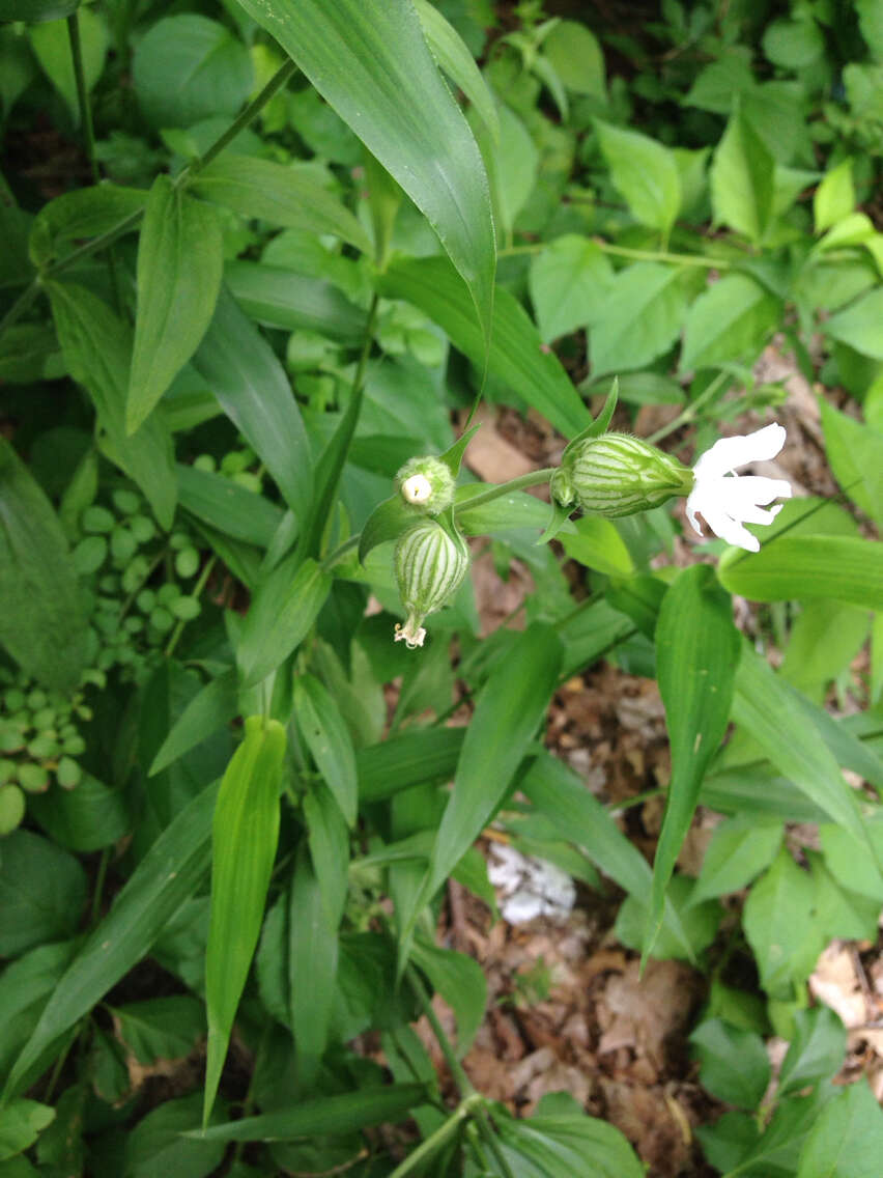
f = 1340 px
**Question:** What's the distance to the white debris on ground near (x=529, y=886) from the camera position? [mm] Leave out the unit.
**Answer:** 404

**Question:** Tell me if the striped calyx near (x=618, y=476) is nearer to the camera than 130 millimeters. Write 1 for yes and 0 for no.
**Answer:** 0

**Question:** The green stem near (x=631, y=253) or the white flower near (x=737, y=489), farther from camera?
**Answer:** green stem

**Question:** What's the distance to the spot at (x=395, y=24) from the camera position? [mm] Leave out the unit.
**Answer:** 188

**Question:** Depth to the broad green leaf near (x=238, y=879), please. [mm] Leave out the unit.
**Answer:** 237

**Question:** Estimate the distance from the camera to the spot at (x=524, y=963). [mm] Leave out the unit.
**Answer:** 390

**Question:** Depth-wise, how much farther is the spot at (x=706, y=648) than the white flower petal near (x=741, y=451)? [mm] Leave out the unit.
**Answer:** 52

